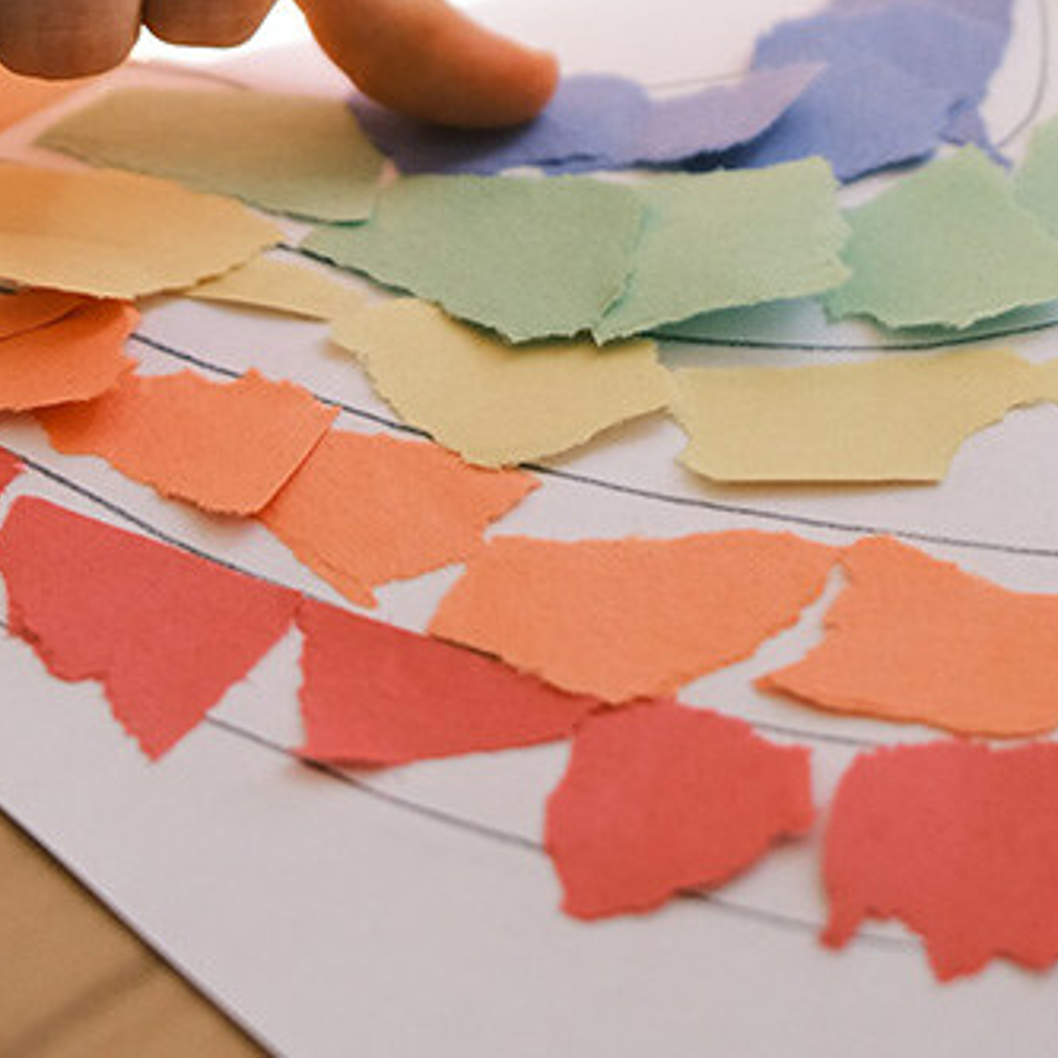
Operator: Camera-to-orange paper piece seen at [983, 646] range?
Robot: Close to 13.3 inches.
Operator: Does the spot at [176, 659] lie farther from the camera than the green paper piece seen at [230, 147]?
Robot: No
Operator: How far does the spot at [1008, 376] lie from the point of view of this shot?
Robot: It's 14.4 inches away.
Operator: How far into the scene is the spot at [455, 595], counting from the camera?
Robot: It's about 13.4 inches away.
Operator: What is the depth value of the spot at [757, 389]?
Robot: Around 14.4 inches.
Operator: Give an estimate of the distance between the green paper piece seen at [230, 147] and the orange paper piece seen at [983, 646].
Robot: Approximately 4.3 inches.
